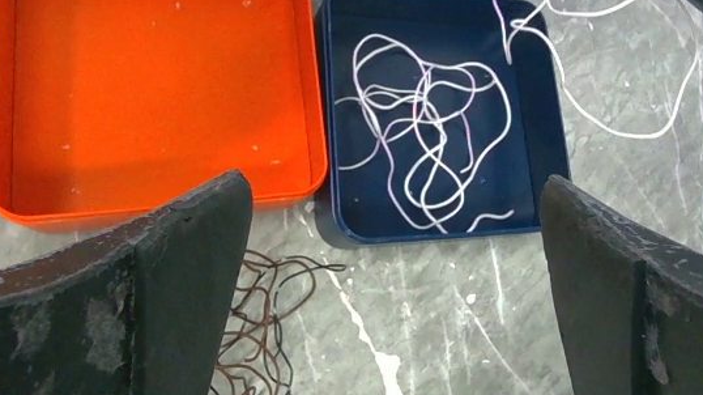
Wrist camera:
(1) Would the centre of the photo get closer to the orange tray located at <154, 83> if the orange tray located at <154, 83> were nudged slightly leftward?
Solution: No.
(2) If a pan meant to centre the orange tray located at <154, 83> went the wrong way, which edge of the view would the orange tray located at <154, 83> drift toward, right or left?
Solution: Left.
